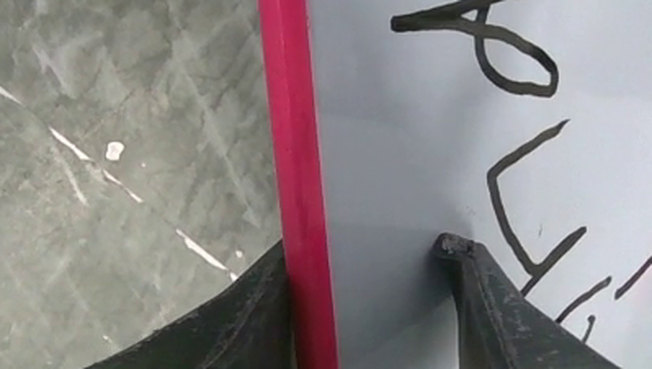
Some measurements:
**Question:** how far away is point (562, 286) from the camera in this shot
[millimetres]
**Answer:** Approximately 179 millimetres

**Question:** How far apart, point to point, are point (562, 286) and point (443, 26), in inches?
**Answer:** Approximately 3 inches

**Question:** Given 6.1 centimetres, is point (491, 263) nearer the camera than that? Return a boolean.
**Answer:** False

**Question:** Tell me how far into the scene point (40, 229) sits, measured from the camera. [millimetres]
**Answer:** Approximately 273 millimetres

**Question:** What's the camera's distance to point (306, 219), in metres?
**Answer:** Approximately 0.12 metres

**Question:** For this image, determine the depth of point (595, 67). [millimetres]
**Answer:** Approximately 171 millimetres

